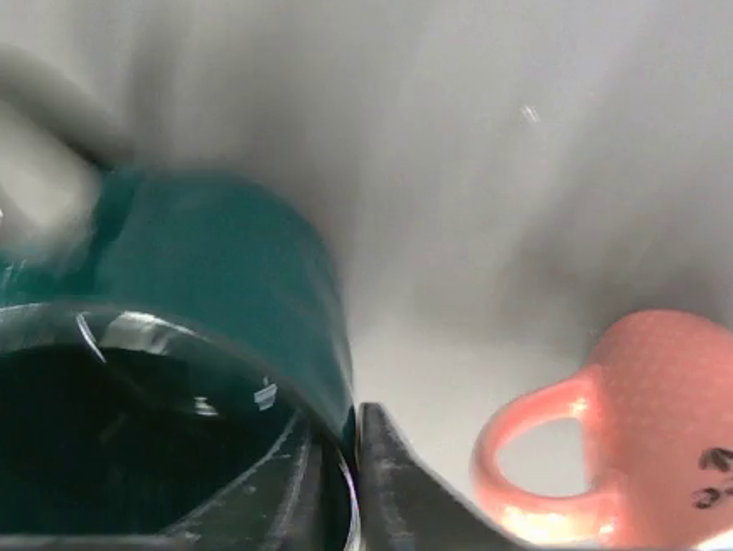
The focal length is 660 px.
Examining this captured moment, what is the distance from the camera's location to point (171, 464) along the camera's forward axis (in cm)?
17.1

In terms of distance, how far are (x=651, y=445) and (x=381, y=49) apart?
0.369 ft

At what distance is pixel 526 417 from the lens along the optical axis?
0.568ft

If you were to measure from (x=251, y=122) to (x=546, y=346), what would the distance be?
0.110m

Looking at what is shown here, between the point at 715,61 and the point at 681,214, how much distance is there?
0.132 feet

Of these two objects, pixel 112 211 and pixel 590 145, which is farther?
pixel 590 145

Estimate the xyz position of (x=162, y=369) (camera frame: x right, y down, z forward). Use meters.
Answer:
(-0.057, 0.026, 0.182)

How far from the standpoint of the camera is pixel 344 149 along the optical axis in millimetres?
176

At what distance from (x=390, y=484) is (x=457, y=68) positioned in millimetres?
110

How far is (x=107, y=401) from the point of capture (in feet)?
0.569

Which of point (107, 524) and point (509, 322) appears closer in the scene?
point (107, 524)

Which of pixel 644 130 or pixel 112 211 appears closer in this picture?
pixel 112 211

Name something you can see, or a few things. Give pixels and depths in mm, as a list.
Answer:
- pink mug (700, 422): 144 mm
- dark green mug (209, 272): 128 mm

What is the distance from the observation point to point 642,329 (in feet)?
0.615

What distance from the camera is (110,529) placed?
152 millimetres

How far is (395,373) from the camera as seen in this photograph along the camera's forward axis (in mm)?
211

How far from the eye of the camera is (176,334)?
0.112m

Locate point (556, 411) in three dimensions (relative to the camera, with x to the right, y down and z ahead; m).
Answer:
(0.053, 0.038, 0.180)
